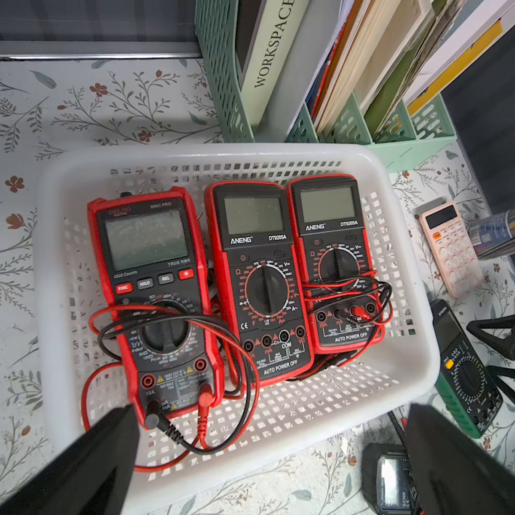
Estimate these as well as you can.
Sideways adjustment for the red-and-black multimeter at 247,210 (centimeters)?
Left 2.0 cm.
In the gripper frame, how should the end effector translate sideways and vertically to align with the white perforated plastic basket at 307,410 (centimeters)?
Right 3.7 cm; down 15.7 cm.
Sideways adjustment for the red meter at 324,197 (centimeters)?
Right 6.4 cm.
